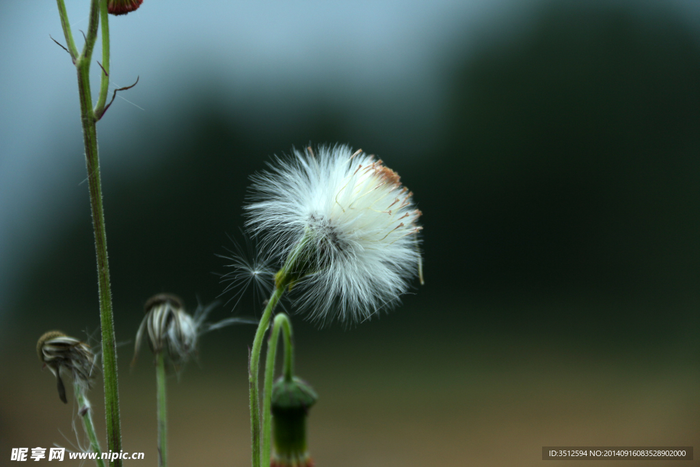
**the white fluffy seed head located at (339, 230), width**
~0.026 m

**Compute the depth of the white fluffy seed head located at (339, 230) in camera coordinates.**
~0.107 m

